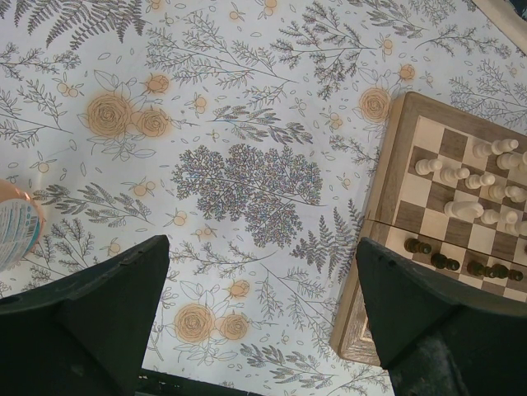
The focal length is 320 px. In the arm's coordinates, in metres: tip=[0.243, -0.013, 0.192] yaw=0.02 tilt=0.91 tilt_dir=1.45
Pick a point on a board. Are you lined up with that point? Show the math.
Board: at (426, 129)
Going straight down, the gripper lands at: (230, 224)
Gap right in the picture: about 0.206 m
Gap up in the picture: about 0.103 m
Picture right, in the arm's axes = (cos(yaw), sin(yaw)) = (cos(0.02), sin(0.02)) = (1.000, 0.020)
Picture up, in the arm's axes = (-sin(yaw), cos(yaw)) = (-0.020, 1.000)
Move = gap right * picture right + gap up * picture up = 0.206 * (1.000, 0.020) + 0.103 * (-0.020, 1.000) = (0.204, 0.107) m
New position = tip + move = (0.243, -0.013) + (0.204, 0.107) = (0.447, 0.094) m
Length of the move = sqrt(0.204^2 + 0.107^2) = 0.230 m
Lined up (within 0.02 m)? 0.230 >= 0.02, so no
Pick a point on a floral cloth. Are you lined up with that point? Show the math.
Floral cloth: at (218, 125)
Going straight down, the gripper lands at: (230, 224)
Gap right in the picture: about -0.013 m
Gap up in the picture: about 0.100 m
Picture right, in the arm's axes = (cos(yaw), sin(yaw)) = (cos(0.02), sin(0.02)) = (1.000, 0.020)
Picture up, in the arm's axes = (-sin(yaw), cos(yaw)) = (-0.020, 1.000)
Move = gap right * picture right + gap up * picture up = -0.013 * (1.000, 0.020) + 0.100 * (-0.020, 1.000) = (-0.015, 0.100) m
New position = tip + move = (0.243, -0.013) + (-0.015, 0.100) = (0.228, 0.087) m
Length of the move = sqrt((-0.015)^2 + 0.100^2) = 0.101 m
Lined up (within 0.02 m)? 0.101 >= 0.02, so no
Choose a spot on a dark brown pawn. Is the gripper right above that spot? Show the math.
Dark brown pawn: at (414, 245)
Going straight down, the gripper lands at: (230, 224)
Gap right in the picture: about 0.189 m
Gap up in the picture: about -0.020 m
Picture right, in the arm's axes = (cos(yaw), sin(yaw)) = (cos(0.02), sin(0.02)) = (1.000, 0.020)
Picture up, in the arm's axes = (-sin(yaw), cos(yaw)) = (-0.020, 1.000)
Move = gap right * picture right + gap up * picture up = 0.189 * (1.000, 0.020) + (-0.020) * (-0.020, 1.000) = (0.189, -0.016) m
New position = tip + move = (0.243, -0.013) + (0.189, -0.016) = (0.432, -0.029) m
Length of the move = sqrt(0.189^2 + (-0.016)^2) = 0.190 m
Lined up (within 0.02 m)? 0.190 >= 0.02, so no
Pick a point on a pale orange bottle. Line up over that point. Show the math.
Pale orange bottle: at (20, 218)
Going straight down, the gripper lands at: (230, 224)
Gap right in the picture: about -0.172 m
Gap up in the picture: about 0.006 m
Picture right, in the arm's axes = (cos(yaw), sin(yaw)) = (cos(0.02), sin(0.02)) = (1.000, 0.020)
Picture up, in the arm's axes = (-sin(yaw), cos(yaw)) = (-0.020, 1.000)
Move = gap right * picture right + gap up * picture up = -0.172 * (1.000, 0.020) + 0.006 * (-0.020, 1.000) = (-0.172, 0.003) m
New position = tip + move = (0.243, -0.013) + (-0.172, 0.003) = (0.071, -0.010) m
Length of the move = sqrt((-0.172)^2 + 0.003^2) = 0.172 m
Lined up already (within 0.02 m)? 0.172 >= 0.02, so no
